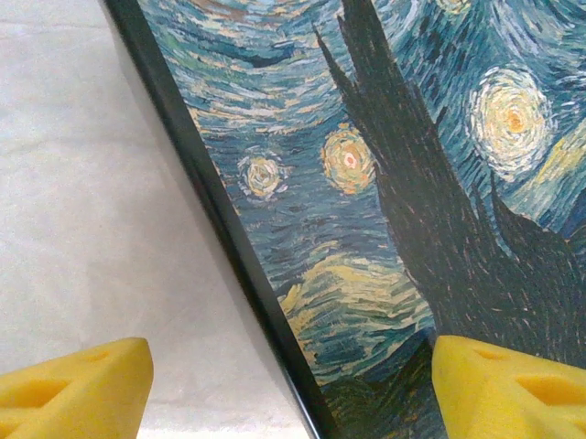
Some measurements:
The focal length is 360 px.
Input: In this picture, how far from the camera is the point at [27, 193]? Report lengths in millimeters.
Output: 135 mm
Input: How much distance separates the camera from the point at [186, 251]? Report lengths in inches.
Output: 6.1 in
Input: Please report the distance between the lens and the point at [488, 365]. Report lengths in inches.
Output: 2.9 in
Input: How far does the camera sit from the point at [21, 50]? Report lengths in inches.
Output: 5.3 in
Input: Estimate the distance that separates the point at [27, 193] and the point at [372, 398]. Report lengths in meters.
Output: 0.143 m
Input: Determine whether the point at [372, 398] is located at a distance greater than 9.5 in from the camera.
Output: no
